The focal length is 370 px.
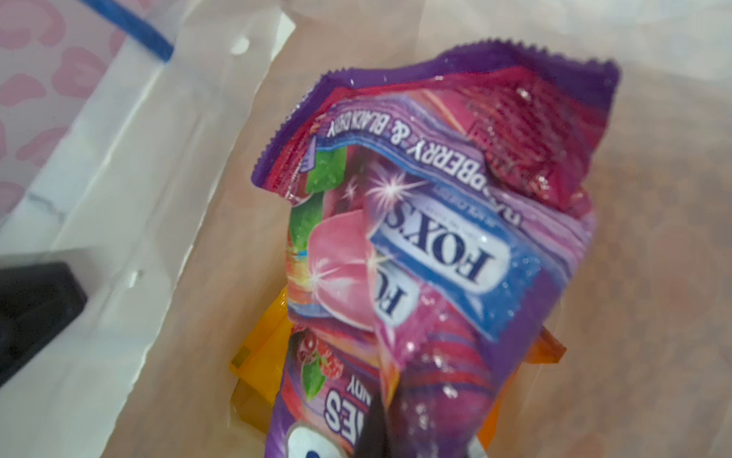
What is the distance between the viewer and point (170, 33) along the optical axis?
9.8 cm

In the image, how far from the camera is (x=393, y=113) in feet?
0.292

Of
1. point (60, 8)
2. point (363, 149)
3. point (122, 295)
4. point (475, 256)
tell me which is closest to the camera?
point (475, 256)

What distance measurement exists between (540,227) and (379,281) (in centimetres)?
3.3

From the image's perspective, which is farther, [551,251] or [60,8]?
[60,8]

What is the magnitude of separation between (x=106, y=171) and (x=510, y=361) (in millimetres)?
106

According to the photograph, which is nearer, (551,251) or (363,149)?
(551,251)

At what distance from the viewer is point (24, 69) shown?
1.256 ft

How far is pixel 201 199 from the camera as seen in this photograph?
132mm

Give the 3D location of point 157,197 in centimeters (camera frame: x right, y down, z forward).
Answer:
(-6.1, -0.9, 11.6)

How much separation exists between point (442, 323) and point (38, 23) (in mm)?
479

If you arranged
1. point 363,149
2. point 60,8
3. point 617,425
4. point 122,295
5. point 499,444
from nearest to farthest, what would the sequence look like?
point 363,149 → point 122,295 → point 617,425 → point 499,444 → point 60,8

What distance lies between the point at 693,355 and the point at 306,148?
0.618ft

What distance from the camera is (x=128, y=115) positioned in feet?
0.327

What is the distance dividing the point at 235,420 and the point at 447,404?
293 millimetres

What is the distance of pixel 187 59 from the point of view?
4.14 inches

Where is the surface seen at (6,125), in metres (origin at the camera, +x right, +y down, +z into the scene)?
(-0.357, -0.100, 0.404)

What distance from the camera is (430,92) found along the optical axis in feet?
0.277

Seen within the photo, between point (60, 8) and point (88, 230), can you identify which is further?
point (60, 8)

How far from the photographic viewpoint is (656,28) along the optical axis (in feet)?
0.378

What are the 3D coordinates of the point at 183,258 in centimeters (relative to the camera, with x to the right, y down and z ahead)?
(-6.1, 0.9, 13.4)

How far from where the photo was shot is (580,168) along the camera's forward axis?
70 millimetres
